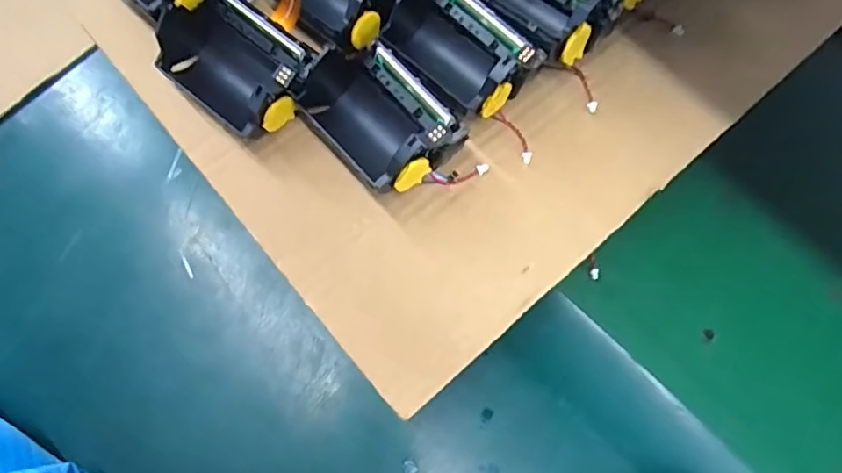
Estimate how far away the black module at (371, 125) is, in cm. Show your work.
Edge pixels: (320, 59), (431, 170)
True size ≈ 7.6 cm
Apparent size = √((431 - 320)² + (170 - 59)²) = 157 px
Focal length ≈ 550 px
Depth = focal length · true size / apparent size = 550 · 7.6 / 157 = 26.6 cm
